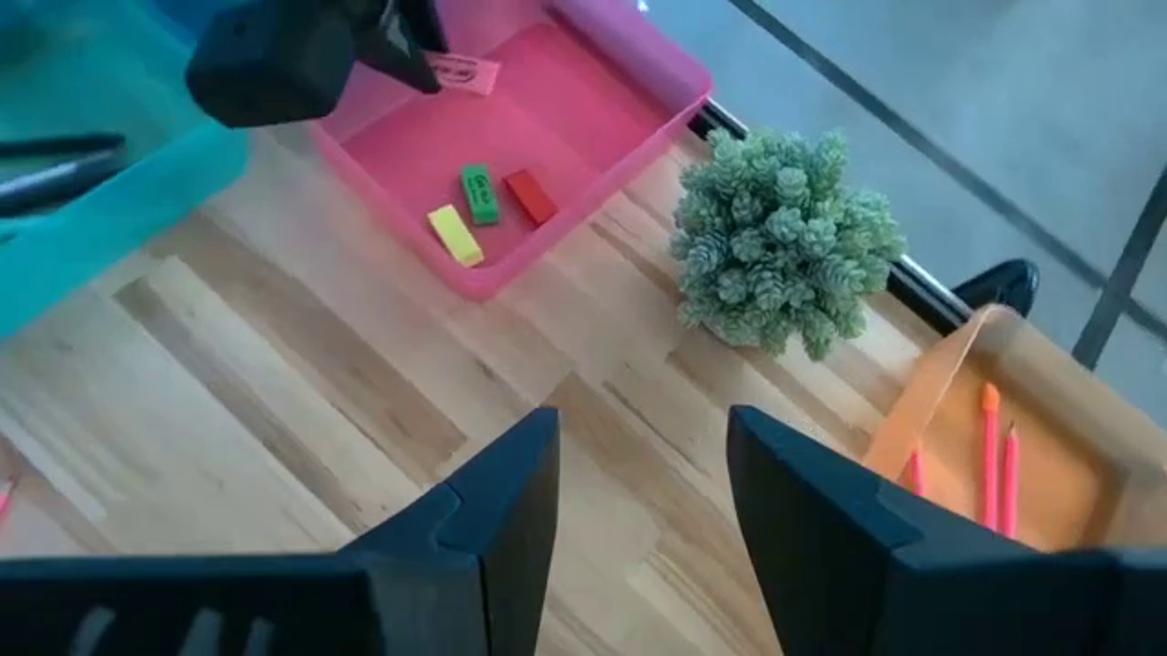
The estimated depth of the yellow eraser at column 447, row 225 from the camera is 43.0 cm.
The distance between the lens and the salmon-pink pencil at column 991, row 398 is 47.1 cm.
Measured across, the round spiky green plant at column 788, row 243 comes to 14.7 cm.
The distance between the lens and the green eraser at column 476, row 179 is 45.0 cm.
